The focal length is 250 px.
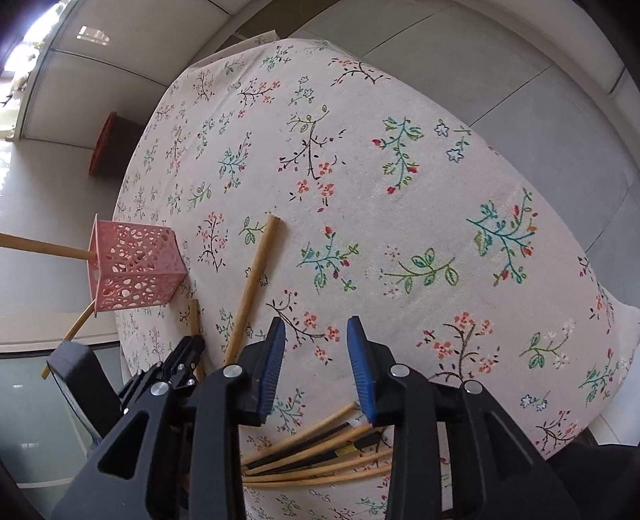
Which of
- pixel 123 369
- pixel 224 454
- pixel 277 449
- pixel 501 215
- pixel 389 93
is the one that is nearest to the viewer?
pixel 224 454

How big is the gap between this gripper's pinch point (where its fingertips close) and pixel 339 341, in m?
0.031

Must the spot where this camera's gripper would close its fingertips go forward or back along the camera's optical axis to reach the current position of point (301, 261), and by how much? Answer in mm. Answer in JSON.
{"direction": "forward", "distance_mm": 38}

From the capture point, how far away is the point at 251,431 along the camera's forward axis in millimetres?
197

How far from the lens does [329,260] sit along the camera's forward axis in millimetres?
158

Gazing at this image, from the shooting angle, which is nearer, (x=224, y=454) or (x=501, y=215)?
(x=224, y=454)

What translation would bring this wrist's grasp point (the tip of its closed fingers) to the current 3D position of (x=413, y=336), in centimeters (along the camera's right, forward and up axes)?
(5.5, 0.2, -0.5)

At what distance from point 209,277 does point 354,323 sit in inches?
6.19

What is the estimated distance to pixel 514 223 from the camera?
102mm

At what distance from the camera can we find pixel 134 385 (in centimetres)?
16.7

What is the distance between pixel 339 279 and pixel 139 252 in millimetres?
198

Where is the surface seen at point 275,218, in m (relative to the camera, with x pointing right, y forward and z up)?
(-0.029, 0.177, 0.034)

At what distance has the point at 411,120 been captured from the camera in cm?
12.9

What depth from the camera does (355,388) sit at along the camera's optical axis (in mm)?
148

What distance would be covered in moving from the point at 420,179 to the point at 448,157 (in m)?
0.023

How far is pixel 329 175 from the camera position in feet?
0.516

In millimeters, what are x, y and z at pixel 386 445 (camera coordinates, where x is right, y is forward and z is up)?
(50, 134, -127)

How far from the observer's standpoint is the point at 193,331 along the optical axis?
23.3 centimetres

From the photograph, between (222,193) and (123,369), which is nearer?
(222,193)

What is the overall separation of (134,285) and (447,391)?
258mm

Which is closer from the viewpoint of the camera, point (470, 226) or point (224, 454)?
point (224, 454)

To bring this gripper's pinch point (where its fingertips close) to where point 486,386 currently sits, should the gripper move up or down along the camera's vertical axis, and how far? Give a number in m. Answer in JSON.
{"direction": "down", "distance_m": 0.035}

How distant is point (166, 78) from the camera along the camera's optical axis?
65.9 centimetres

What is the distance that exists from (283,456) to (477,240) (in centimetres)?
23.2

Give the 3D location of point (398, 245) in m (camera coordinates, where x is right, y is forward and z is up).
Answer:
(0.048, 0.136, 0.011)

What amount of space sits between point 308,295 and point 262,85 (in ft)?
0.670

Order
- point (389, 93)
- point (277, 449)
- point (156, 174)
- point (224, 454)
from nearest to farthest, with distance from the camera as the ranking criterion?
point (224, 454)
point (389, 93)
point (277, 449)
point (156, 174)
